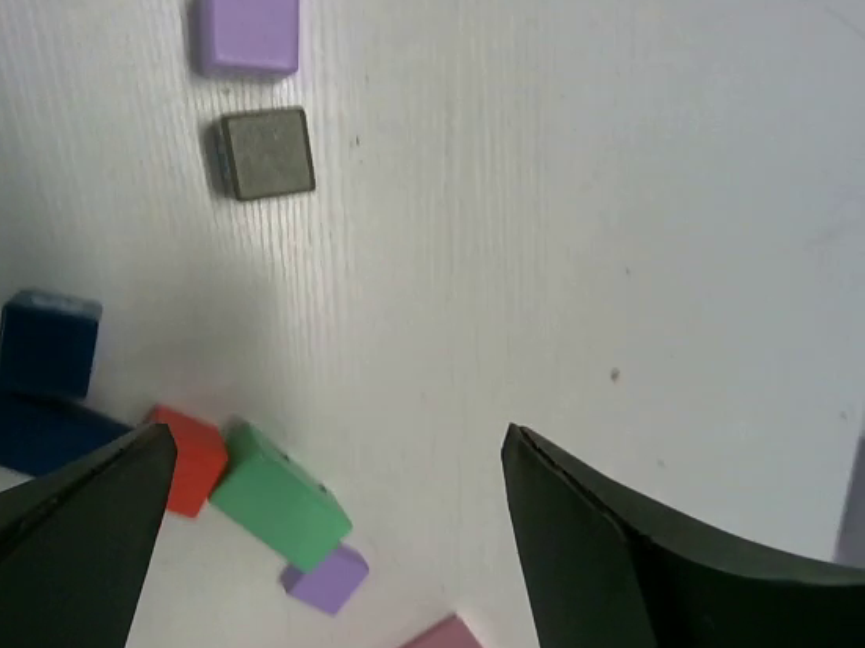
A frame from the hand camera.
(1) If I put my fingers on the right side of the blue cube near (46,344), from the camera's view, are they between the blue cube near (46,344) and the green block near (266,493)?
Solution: Yes
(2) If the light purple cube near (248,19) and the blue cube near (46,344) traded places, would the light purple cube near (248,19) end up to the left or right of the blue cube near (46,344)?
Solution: Left
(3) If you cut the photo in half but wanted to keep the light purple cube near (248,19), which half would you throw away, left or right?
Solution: Right
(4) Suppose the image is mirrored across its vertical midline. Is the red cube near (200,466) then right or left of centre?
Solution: Right
